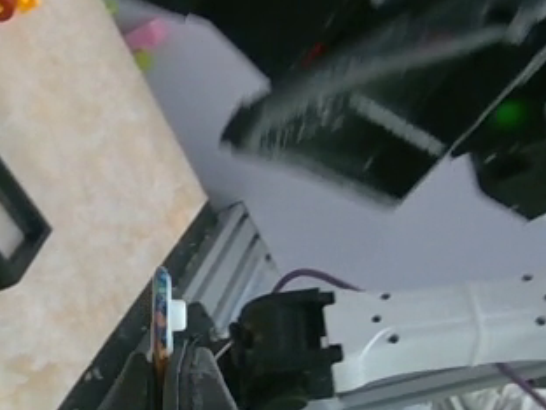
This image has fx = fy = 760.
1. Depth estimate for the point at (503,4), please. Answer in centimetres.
21.6 cm.
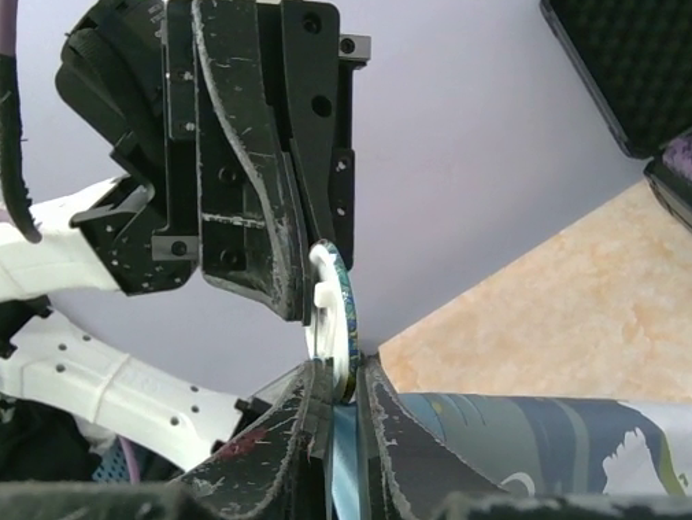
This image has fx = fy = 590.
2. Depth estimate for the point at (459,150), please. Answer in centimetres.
71.8 cm.
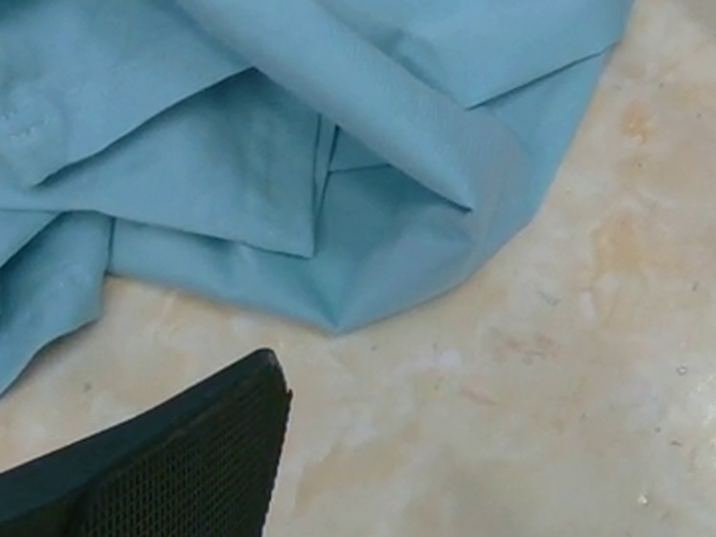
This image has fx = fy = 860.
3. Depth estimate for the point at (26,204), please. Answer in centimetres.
27.5 cm.
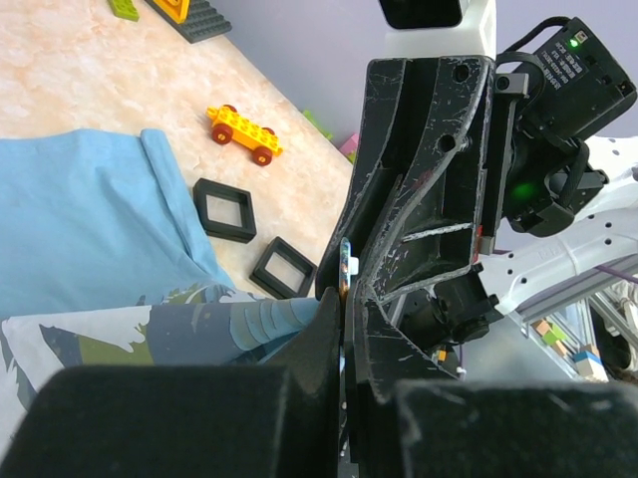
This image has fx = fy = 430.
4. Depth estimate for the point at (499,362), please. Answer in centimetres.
74.0 cm.
